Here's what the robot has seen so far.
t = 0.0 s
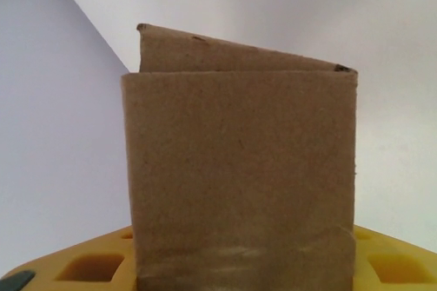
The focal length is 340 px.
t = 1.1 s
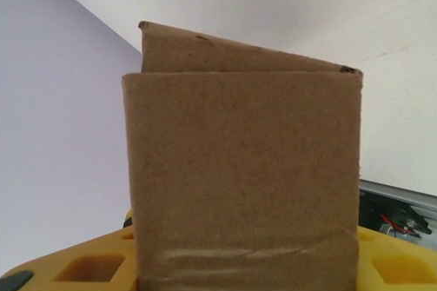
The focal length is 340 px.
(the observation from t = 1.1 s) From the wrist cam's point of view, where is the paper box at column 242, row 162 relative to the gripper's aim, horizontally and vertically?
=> left: 2 millimetres, up: 37 millimetres
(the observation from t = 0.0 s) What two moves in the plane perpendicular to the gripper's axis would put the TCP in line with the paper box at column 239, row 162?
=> left: 2 millimetres, up: 38 millimetres
